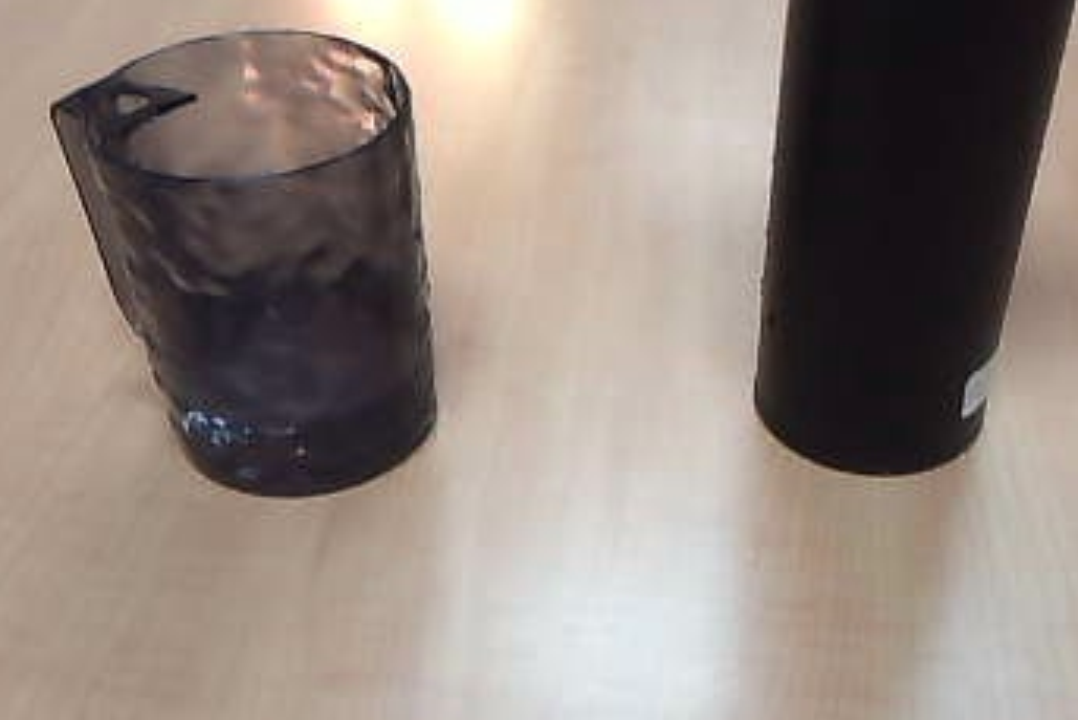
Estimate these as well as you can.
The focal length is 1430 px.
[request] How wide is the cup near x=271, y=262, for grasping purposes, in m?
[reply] Maybe 0.078 m.
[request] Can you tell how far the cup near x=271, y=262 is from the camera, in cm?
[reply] It's roughly 32.6 cm from the lens.
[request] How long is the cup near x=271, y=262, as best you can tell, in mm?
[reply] I make the cup near x=271, y=262 about 119 mm.
